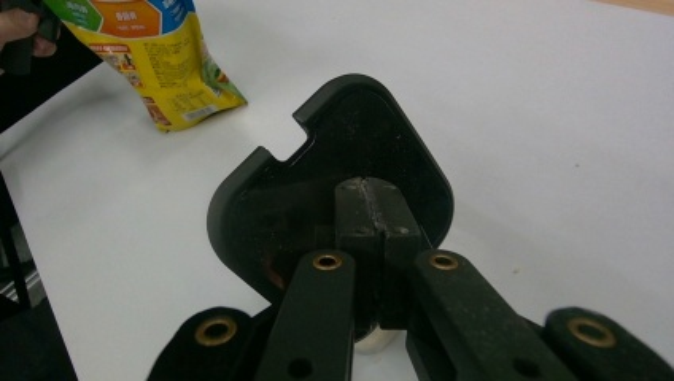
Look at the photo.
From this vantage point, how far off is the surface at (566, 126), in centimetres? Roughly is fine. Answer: I'd say 25 cm.
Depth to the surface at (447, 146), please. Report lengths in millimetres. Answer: Roughly 262 mm.
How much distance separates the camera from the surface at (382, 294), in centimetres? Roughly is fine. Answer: The surface at (382, 294) sits about 8 cm away.
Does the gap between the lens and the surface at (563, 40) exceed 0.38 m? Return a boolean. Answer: False
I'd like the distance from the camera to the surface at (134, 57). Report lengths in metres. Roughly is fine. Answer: Depth: 0.29 m.
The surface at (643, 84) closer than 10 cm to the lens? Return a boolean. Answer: False
